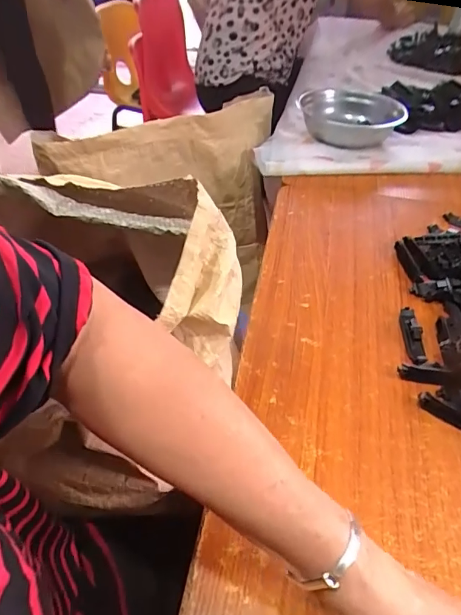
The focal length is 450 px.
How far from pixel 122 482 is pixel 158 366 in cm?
18.5

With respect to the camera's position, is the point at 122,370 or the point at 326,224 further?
the point at 326,224

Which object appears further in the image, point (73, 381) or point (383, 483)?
point (383, 483)

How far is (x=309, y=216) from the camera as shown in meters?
0.658

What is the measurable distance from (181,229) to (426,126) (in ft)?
2.320

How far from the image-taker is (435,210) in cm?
68.7

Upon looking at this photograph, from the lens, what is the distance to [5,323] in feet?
0.743

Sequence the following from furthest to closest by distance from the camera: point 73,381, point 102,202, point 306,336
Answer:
point 306,336 → point 102,202 → point 73,381

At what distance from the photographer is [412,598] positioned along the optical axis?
24.5 centimetres

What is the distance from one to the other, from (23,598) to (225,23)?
1.258 m

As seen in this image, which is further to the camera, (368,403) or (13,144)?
(13,144)

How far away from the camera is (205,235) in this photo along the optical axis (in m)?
0.342

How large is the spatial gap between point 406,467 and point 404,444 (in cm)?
2.3

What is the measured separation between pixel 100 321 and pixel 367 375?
0.320 m

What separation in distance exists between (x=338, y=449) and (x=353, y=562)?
0.589 feet

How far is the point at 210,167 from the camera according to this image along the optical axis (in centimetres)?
77.7

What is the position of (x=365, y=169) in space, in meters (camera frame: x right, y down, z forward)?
(0.225, -0.230, 0.743)

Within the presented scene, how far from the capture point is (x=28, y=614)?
198mm

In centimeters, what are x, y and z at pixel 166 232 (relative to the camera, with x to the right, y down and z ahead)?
(-5.5, -6.4, 38.3)

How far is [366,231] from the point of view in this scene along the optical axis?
64.1 centimetres

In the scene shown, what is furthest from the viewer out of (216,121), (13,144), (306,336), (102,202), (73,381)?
(13,144)

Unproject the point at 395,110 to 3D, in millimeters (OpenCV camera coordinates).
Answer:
(294, -351, 792)

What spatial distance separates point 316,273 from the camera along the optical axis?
0.580 metres
